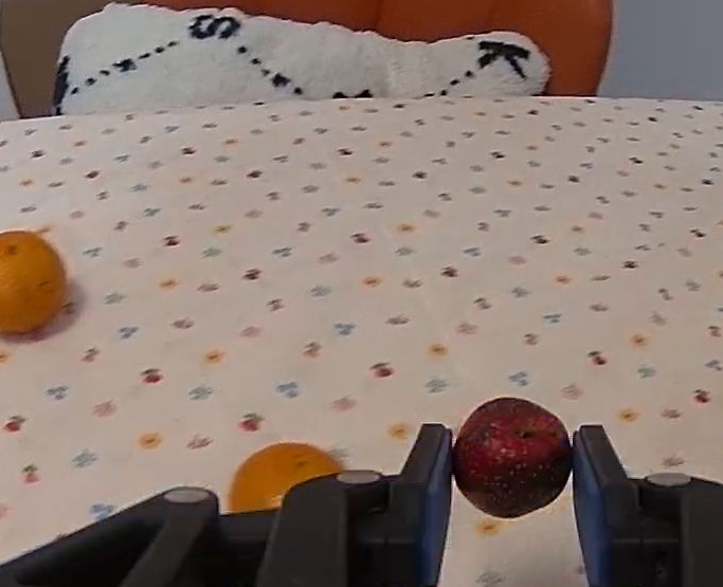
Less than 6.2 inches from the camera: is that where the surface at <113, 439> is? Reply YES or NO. NO.
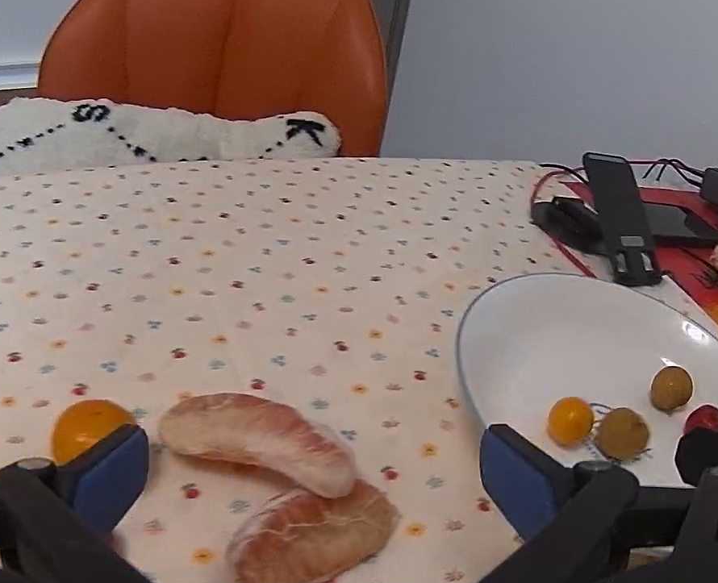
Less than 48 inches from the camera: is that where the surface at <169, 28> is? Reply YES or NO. YES.
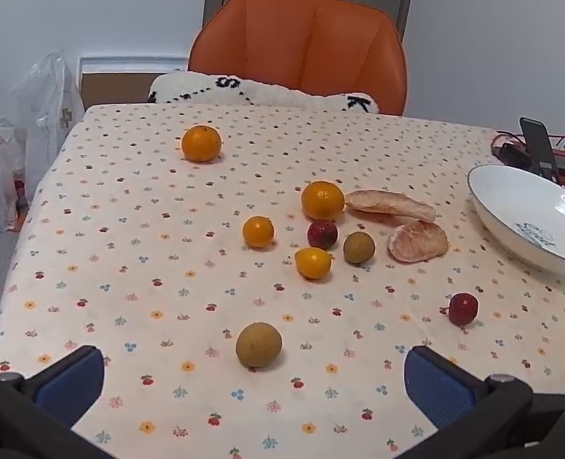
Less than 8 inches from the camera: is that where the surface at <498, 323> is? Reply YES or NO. NO.
